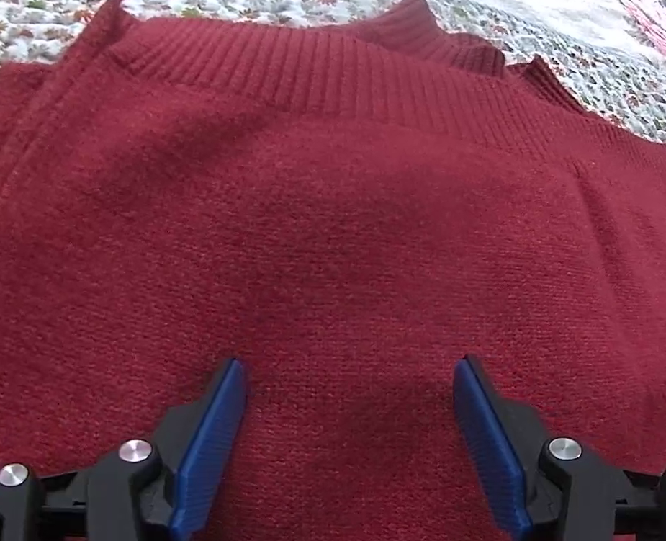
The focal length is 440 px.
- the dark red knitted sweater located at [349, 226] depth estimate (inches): 6
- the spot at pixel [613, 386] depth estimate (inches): 6
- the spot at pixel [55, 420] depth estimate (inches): 4
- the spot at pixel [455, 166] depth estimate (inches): 7
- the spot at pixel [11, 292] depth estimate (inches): 4
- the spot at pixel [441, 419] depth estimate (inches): 5
